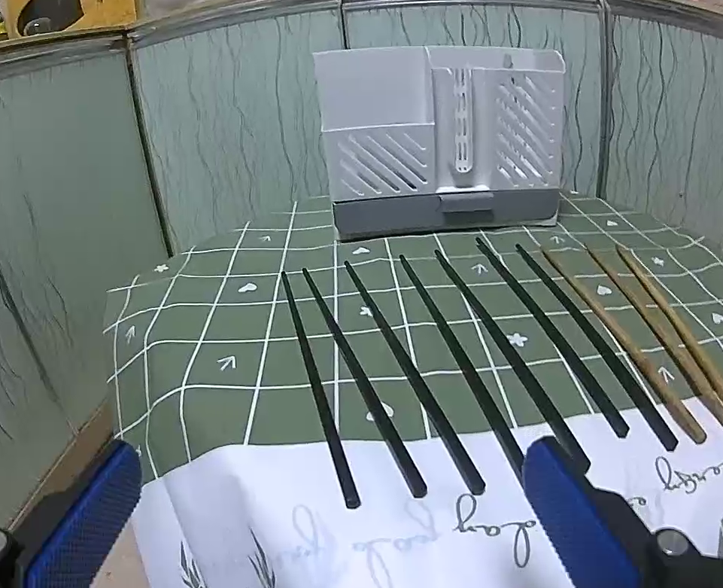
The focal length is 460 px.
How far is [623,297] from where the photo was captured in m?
0.332

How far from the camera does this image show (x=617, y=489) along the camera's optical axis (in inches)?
7.35

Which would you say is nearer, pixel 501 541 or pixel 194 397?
pixel 501 541

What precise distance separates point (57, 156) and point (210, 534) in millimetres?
707

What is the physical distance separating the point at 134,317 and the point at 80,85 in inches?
23.57

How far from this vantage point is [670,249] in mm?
404

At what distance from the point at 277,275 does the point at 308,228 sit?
0.348 feet

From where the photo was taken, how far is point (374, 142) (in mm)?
406

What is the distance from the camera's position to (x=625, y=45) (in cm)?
60.0

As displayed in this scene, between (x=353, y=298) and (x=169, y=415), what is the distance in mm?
161

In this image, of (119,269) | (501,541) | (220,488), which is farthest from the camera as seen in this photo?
(119,269)

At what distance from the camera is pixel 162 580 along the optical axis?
25.5cm

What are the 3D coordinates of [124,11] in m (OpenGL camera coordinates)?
(-0.569, 0.713, -0.881)

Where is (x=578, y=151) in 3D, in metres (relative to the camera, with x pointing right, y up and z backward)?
(0.382, 0.252, -0.725)

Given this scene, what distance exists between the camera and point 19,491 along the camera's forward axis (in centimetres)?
54.7

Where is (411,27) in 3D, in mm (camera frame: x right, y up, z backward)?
(90, 446, -681)

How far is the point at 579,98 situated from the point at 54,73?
35.21 inches

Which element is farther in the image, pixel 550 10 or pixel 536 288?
pixel 550 10

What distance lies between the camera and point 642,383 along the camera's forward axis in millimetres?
250

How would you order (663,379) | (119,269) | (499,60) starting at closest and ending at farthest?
1. (663,379)
2. (499,60)
3. (119,269)

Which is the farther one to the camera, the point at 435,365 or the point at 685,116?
the point at 685,116

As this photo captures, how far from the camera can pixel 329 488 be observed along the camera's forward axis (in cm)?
20.3

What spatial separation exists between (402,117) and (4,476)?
74.8cm
